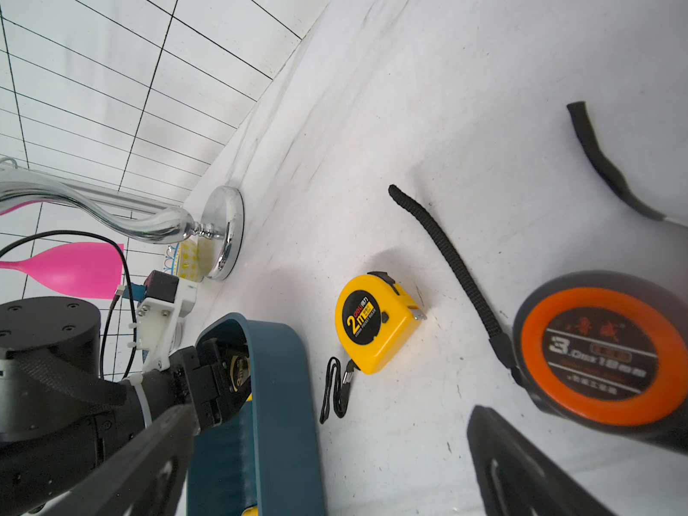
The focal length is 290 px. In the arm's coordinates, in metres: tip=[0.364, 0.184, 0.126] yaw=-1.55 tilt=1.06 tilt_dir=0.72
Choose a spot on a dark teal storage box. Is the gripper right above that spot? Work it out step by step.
Dark teal storage box: at (237, 482)
Going straight down, the gripper lands at: (477, 391)
Offset right in the picture ≈ -0.278 m
Offset up in the picture ≈ -0.120 m
Picture right, in the arm's axes = (cos(yaw), sin(yaw)) = (cos(-1.55), sin(-1.55)) = (0.021, -1.000)
Picture up, in the arm's axes = (-sin(yaw), cos(yaw)) = (1.000, 0.021)
Move = offset right × picture right + offset up × picture up = -0.278 × (0.021, -1.000) + (-0.120) × (1.000, 0.021) = (-0.126, 0.275) m
Goal = tip + move = (0.364, 0.184) + (-0.126, 0.275) = (0.238, 0.459) m
Length of the move = √((-0.126)² + 0.275²) = 0.302 m
Lined up (within 0.02 m)? 0.302 ≥ 0.02, so no
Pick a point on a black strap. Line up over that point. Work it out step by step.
Black strap: at (42, 366)
Going straight down, the gripper lands at: (477, 391)
Offset right in the picture ≈ -0.144 m
Offset up in the picture ≈ 0.011 m
Picture right, in the arm's axes = (cos(yaw), sin(yaw)) = (cos(-1.55), sin(-1.55)) = (0.021, -1.000)
Picture up, in the arm's axes = (-sin(yaw), cos(yaw)) = (1.000, 0.021)
Move = offset right × picture right + offset up × picture up = -0.144 × (0.021, -1.000) + 0.011 × (1.000, 0.021) = (0.008, 0.144) m
Goal = tip + move = (0.364, 0.184) + (0.008, 0.144) = (0.372, 0.328) m
Length of the move = √(0.008² + 0.144²) = 0.144 m
Lined up to begin with (within 0.02 m)? 0.144 ≥ 0.02, so no
